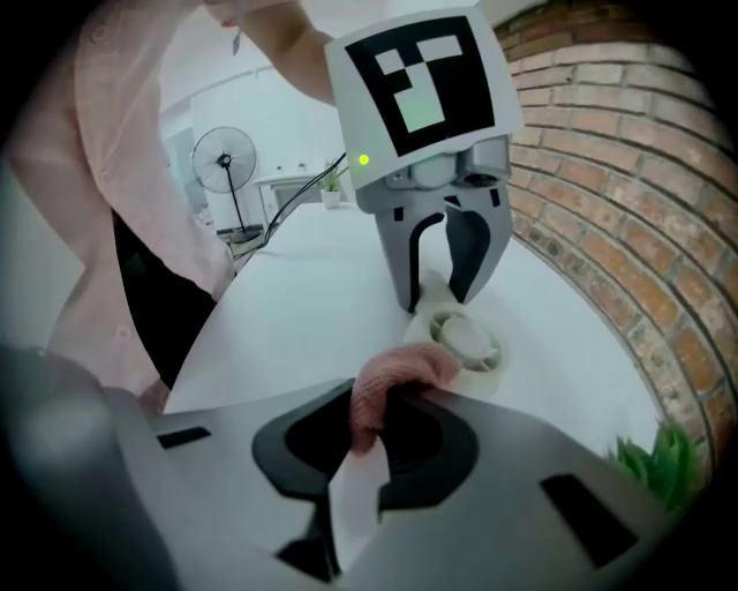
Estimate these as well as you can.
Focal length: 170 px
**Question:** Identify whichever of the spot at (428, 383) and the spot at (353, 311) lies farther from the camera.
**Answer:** The spot at (353, 311) is further.

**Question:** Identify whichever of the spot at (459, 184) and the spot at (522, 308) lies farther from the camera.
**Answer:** The spot at (522, 308) is further.

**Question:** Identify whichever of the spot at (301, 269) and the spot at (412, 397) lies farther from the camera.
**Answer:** The spot at (301, 269) is further.

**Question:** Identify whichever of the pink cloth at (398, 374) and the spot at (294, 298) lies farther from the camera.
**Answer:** The spot at (294, 298) is further.

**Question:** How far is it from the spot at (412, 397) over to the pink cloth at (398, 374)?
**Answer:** Around 2 cm.

